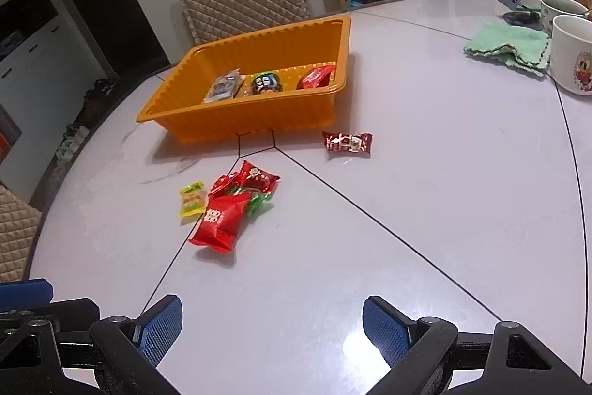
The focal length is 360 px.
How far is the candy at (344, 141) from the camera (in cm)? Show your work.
Actual size ≈ 5.1 cm
Edge pixels: (323, 140), (370, 144)
Size in the image = sqrt((370 - 323)^2 + (144 - 140)^2) = 47 px
Depth = focal length * actual size / size in the image = 360 * 5.1 / 47 = 39.1 cm
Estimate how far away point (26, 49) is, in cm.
201.4
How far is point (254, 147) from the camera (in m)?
0.440
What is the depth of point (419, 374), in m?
0.066
